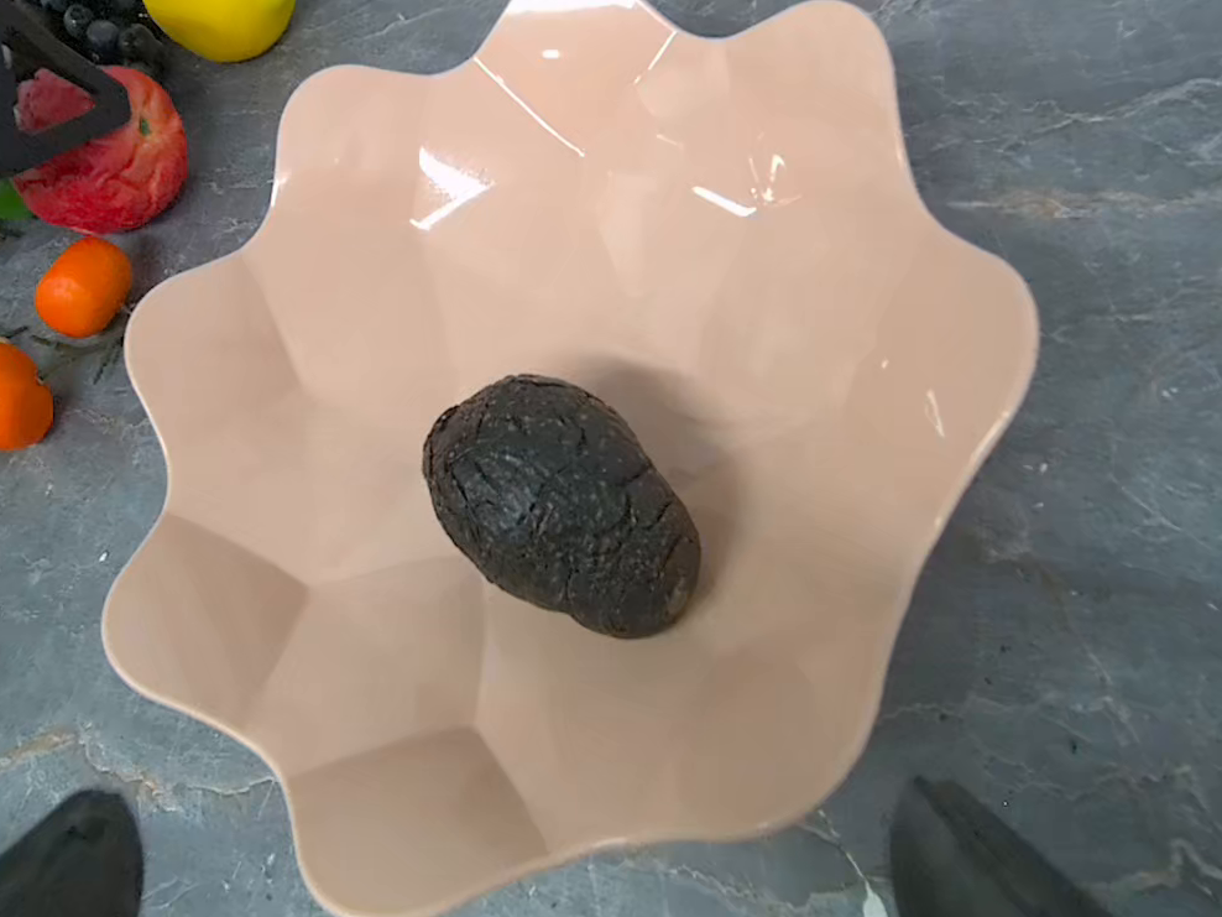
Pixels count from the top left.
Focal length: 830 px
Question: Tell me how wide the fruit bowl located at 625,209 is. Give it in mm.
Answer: I'd say 230 millimeters.

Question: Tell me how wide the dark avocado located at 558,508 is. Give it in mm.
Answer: I'd say 51 millimeters.

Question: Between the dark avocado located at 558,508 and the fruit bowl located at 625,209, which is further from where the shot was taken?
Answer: That's the fruit bowl.

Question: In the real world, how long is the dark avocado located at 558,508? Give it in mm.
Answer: That's around 72 millimeters.

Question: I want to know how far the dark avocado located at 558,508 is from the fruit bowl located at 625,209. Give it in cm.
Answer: That's roughly 12 centimeters.

